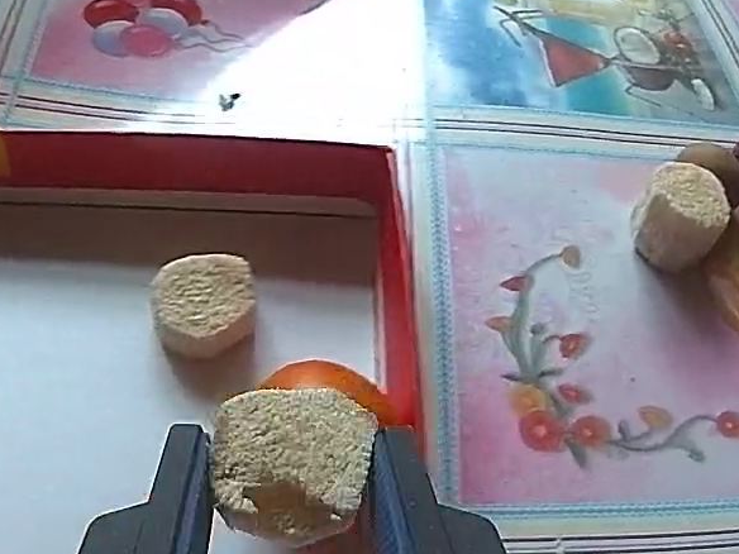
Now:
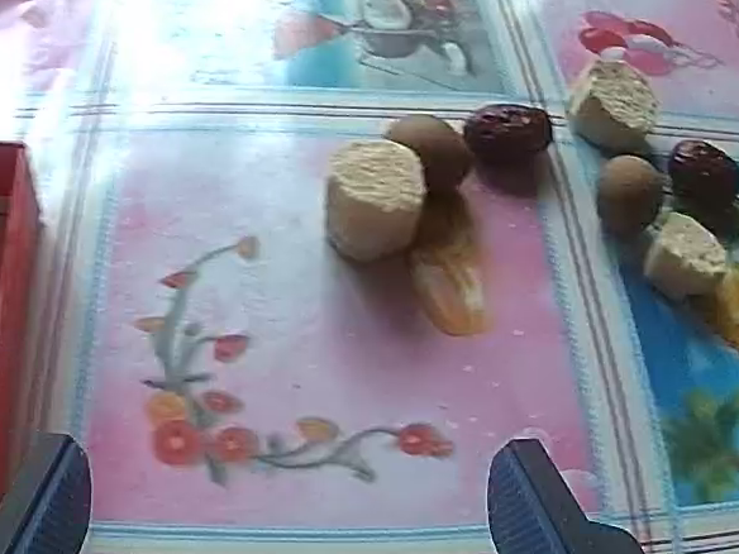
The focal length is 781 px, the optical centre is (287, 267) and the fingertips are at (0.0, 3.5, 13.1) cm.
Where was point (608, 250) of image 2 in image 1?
out of view
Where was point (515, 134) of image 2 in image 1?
out of view
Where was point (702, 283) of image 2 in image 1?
out of view
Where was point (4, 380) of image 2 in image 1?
[402, 373]
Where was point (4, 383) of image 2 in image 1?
[403, 376]
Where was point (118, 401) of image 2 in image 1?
[482, 394]
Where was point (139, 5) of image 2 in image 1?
[416, 26]
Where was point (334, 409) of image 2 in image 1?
[665, 399]
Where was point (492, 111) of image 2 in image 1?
out of view
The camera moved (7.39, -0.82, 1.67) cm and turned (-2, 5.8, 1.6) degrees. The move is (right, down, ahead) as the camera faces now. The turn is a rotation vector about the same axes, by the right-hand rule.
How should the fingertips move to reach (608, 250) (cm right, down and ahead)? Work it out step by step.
In image 1: out of view, so can't triangulate
Estimated depth ≈ 22.2 cm
Right of the camera ≈ 9.7 cm
Down from the camera ≈ -0.5 cm
Offset = (right, down, depth) - fingertips = (9.7, -0.5, 22.2) - (0.0, 3.5, 13.1) = (9.7, -4.0, 9.1) cm
Is that point where the fingertips would close? no
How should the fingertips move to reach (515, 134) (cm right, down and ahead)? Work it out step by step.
In image 1: out of view, so can't triangulate
Estimated depth ≈ 22.9 cm
Right of the camera ≈ 7.0 cm
Down from the camera ≈ -4.1 cm
Offset = (right, down, depth) - fingertips = (7.0, -4.1, 22.9) - (0.0, 3.5, 13.1) = (7.0, -7.6, 9.8) cm
Is that point where the fingertips would close? no
